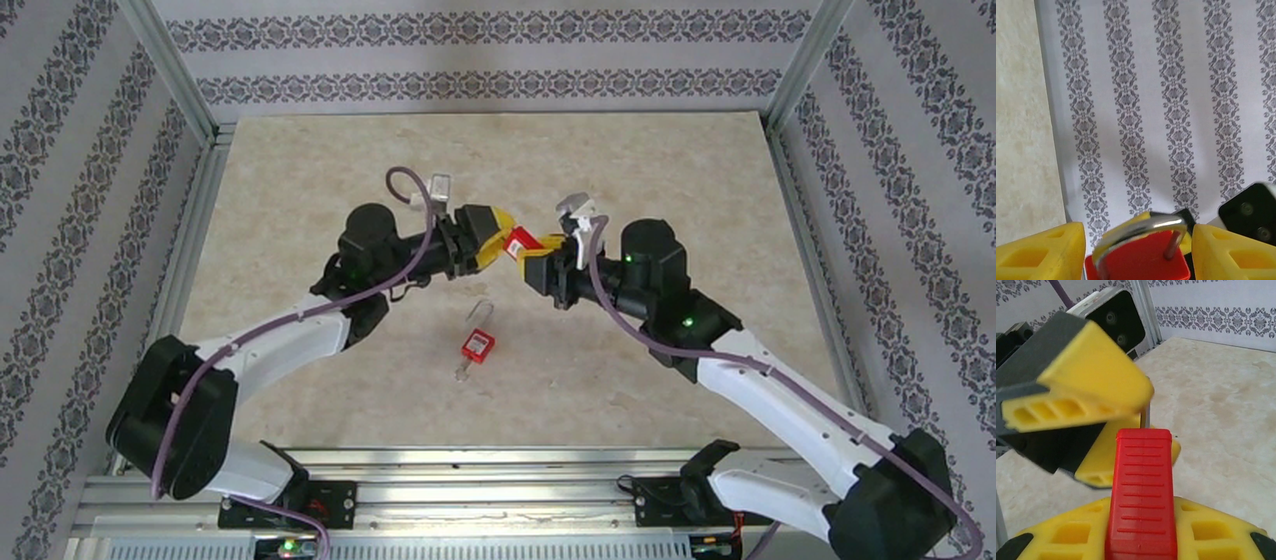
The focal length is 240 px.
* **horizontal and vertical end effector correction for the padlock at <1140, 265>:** Right 0.0 inches; down 0.4 inches.
